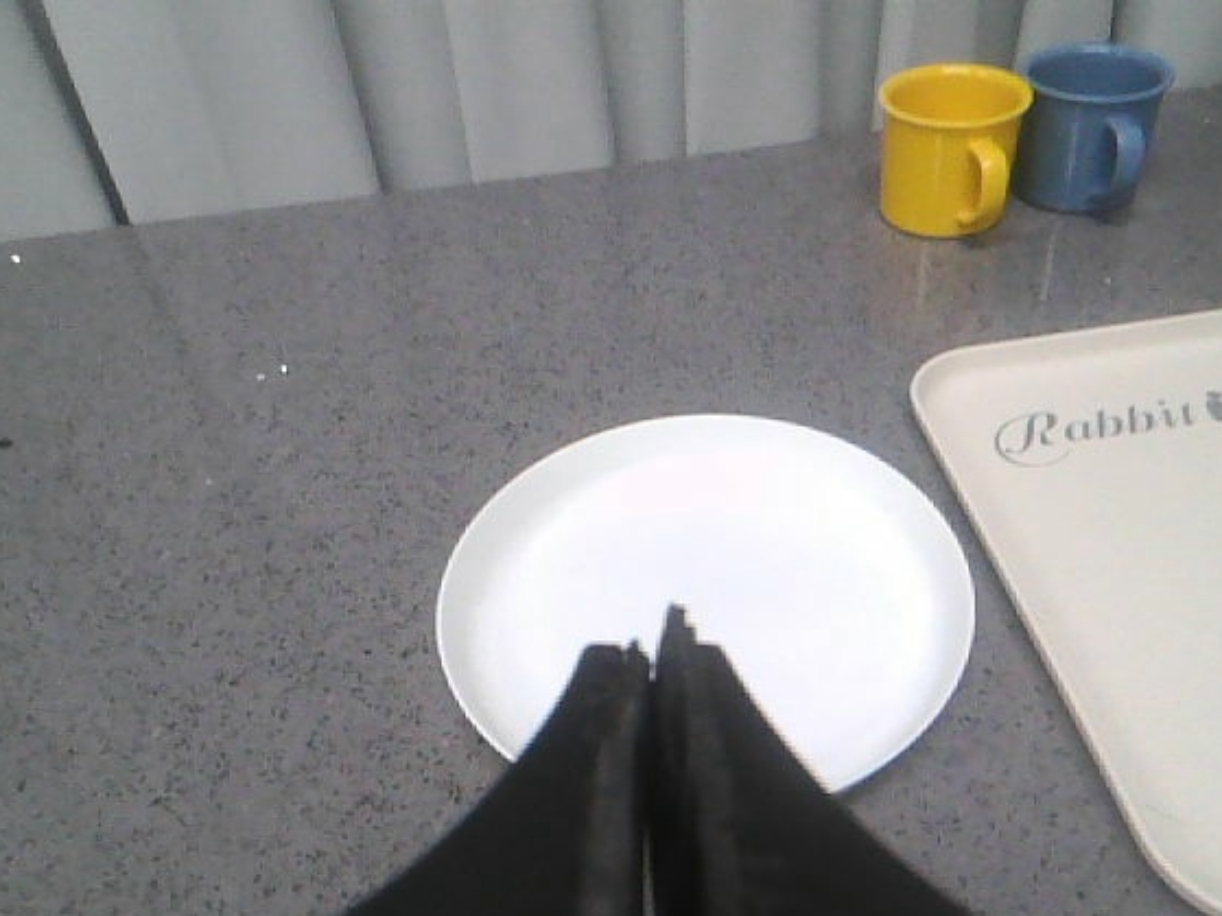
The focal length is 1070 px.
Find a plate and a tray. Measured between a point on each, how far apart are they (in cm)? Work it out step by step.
Plate: at (809, 562), depth ≈ 40.8 cm
Tray: at (1153, 475), depth ≈ 42.0 cm
Offset in the image plane ≈ 13.9 cm
Depth offset = 42.0 - 40.8 = 1.2 cm
Distance = √(offset in the image plane² + depth offset²) = √(13.9² + 1.2²) = 14.0 cm
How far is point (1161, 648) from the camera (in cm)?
35.8
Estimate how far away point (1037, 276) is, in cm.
54.1
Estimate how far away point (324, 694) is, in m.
0.378
